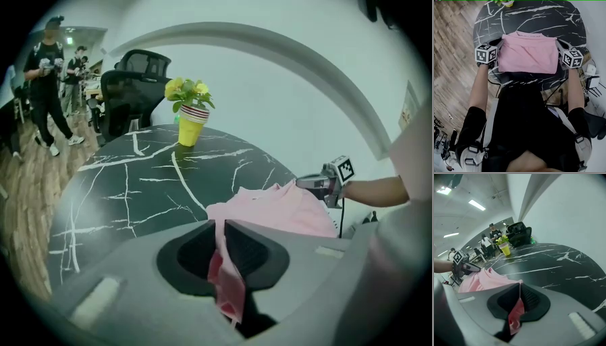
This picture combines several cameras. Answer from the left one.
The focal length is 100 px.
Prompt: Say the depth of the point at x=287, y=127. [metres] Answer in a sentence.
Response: I'd estimate 0.664 m.

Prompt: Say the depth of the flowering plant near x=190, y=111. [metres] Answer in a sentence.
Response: I'd estimate 0.203 m.

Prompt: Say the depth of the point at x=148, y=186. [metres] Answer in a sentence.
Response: I'd estimate 0.139 m.

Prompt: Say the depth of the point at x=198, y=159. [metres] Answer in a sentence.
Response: I'd estimate 0.247 m.

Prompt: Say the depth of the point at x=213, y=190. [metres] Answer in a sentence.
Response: I'd estimate 0.190 m.

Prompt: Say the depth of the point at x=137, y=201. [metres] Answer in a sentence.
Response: I'd estimate 0.116 m.

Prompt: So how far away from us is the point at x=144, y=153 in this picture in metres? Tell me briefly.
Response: 0.187 m from the camera.

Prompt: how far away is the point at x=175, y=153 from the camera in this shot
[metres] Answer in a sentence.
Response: It's 0.228 m away.

